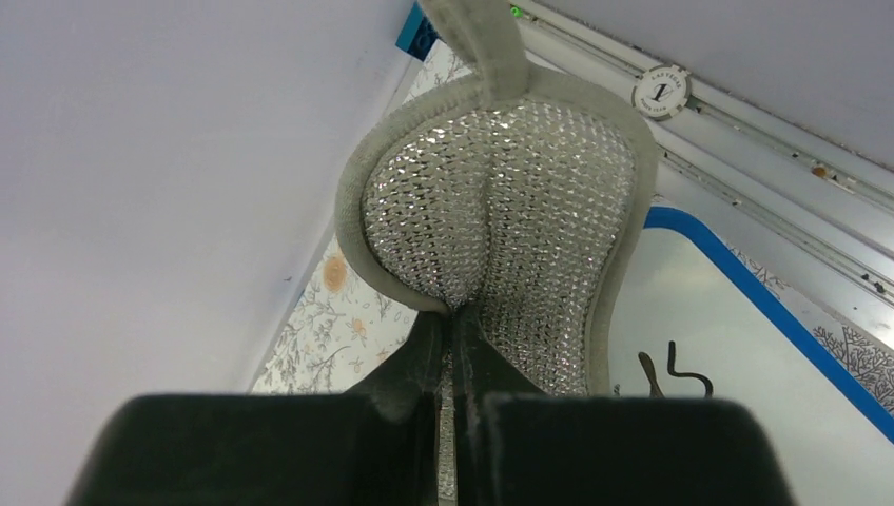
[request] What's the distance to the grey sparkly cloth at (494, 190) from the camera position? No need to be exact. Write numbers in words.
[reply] Twelve centimetres
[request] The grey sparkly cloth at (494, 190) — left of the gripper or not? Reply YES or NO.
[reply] NO
